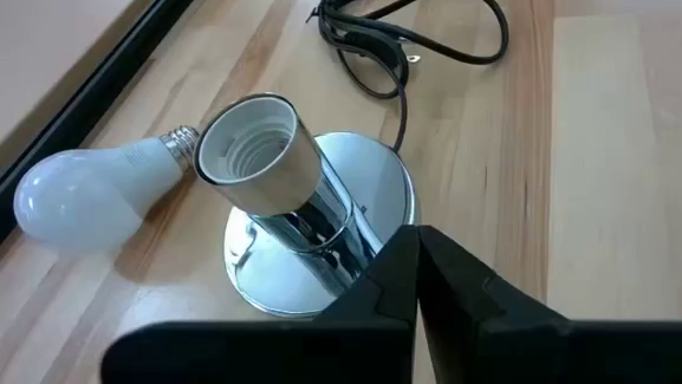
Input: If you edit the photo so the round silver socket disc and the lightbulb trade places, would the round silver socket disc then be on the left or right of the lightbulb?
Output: left
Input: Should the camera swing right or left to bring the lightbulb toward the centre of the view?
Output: left
